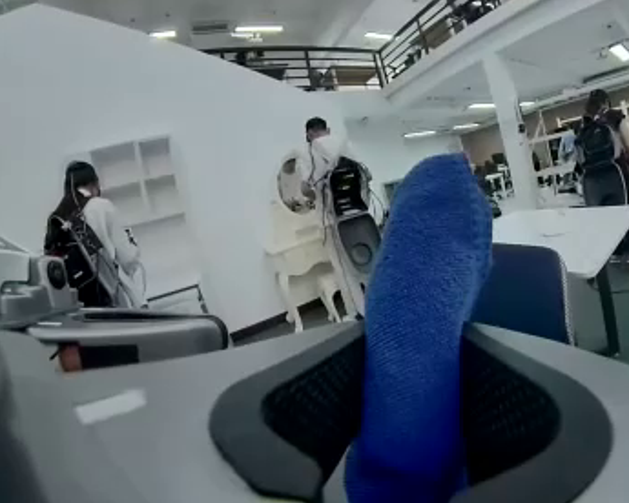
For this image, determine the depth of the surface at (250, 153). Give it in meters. Roughly 2.605 meters from the viewpoint.
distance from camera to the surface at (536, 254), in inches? 22.7 inches or so.
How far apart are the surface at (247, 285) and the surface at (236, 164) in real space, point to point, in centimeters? About 109.5 centimeters apart.
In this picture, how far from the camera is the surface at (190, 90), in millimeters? The surface at (190, 90) sits about 2339 millimeters away.
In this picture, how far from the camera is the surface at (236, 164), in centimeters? 257.5 centimeters.
